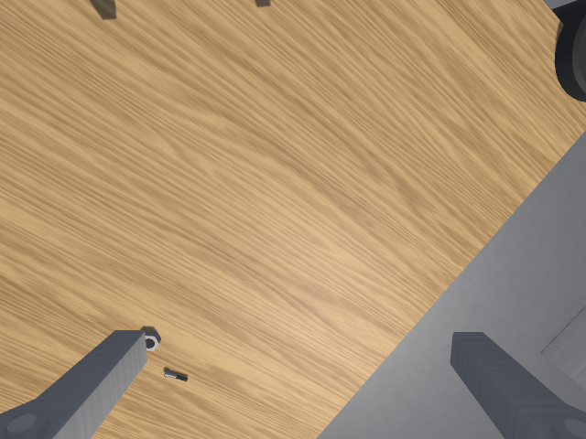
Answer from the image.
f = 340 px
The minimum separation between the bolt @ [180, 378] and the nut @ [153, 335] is 1.1 inches.
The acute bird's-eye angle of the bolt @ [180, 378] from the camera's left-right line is 27 deg.
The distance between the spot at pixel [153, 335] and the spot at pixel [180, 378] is 2.2 inches.
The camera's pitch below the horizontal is 72 deg.
